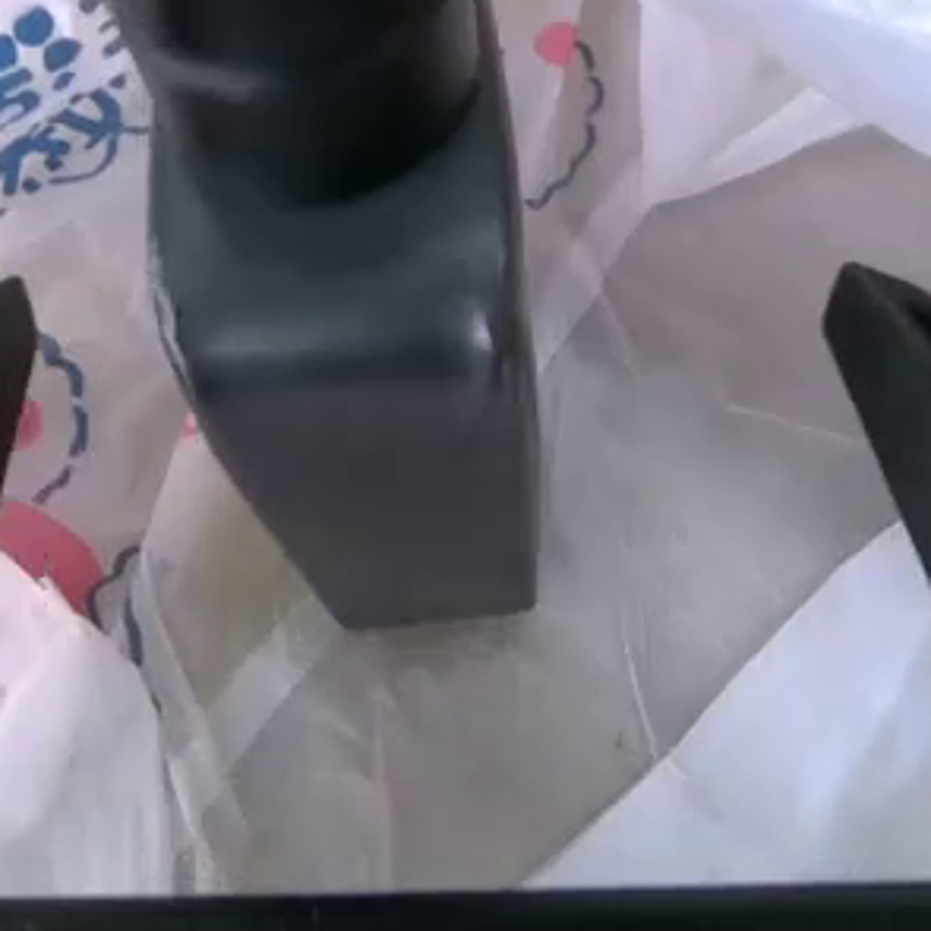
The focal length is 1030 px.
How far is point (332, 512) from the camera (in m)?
0.120
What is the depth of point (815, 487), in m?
0.170
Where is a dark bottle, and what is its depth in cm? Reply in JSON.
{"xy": [317, 80], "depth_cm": 7.7}
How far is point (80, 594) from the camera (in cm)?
16.1
